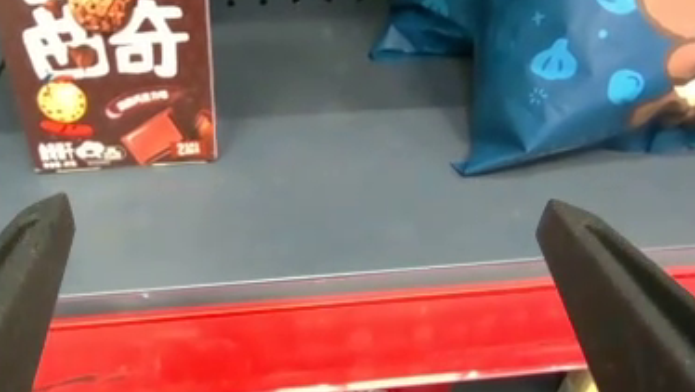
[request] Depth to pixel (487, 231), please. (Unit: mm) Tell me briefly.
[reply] Pixel (487, 231) lies at roughly 279 mm from the camera.
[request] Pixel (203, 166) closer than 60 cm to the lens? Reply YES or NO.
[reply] YES
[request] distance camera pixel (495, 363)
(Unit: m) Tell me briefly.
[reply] Seen from the camera, pixel (495, 363) lies at a depth of 0.262 m.
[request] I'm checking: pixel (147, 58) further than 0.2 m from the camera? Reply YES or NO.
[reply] YES
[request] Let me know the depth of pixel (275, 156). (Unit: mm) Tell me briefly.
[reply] Looking through the camera, pixel (275, 156) is about 320 mm away.
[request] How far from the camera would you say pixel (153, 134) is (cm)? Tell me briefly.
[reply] Pixel (153, 134) has a depth from the camera of 30.0 cm.
